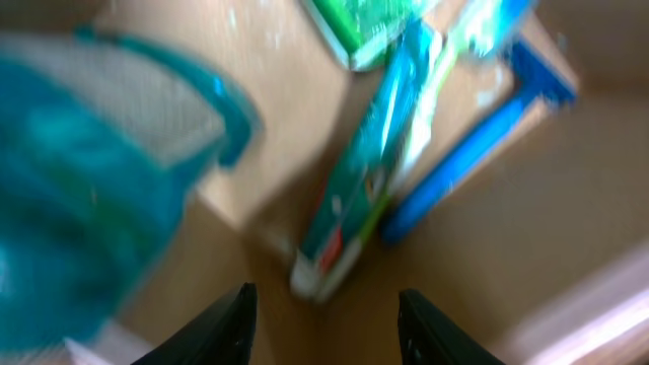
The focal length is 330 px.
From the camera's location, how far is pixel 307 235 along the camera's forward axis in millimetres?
179

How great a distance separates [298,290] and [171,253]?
7.6cm

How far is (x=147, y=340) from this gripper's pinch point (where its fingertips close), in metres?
0.06

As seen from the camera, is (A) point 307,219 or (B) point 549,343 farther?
(A) point 307,219

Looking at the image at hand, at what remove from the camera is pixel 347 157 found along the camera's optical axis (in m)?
0.15

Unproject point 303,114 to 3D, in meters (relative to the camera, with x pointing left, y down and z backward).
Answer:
(0.011, -0.034, -0.162)

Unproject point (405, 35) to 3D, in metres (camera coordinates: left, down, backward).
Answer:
(-0.031, -0.058, -0.128)

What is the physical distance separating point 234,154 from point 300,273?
0.241ft

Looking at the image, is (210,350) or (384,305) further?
(384,305)

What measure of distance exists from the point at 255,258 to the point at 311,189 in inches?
1.92

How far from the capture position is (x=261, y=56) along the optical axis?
152 millimetres

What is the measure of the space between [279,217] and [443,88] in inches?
4.22

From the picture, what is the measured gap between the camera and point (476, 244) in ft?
0.45

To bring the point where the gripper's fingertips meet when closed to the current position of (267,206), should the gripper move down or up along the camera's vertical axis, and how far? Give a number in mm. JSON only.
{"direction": "up", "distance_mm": 21}

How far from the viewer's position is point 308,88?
158 millimetres

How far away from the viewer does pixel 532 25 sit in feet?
0.49

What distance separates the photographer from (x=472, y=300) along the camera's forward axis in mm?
117

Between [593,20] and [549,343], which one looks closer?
[549,343]

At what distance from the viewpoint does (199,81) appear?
14.8 cm

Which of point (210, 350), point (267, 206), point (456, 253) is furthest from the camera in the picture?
point (267, 206)

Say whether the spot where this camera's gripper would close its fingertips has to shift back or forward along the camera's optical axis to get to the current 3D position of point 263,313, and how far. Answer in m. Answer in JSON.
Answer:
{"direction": "forward", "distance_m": 0.057}

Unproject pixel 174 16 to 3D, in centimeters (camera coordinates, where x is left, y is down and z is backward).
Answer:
(6.8, -7.5, -14.6)

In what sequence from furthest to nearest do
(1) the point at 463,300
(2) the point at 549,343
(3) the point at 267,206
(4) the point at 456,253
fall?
(3) the point at 267,206
(4) the point at 456,253
(1) the point at 463,300
(2) the point at 549,343

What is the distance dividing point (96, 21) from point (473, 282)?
194 mm

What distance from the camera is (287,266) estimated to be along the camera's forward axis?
7.55 inches

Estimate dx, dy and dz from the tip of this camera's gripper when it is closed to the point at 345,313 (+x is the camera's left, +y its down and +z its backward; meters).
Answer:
(-0.011, 0.033, -0.074)

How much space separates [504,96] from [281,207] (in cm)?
12.6
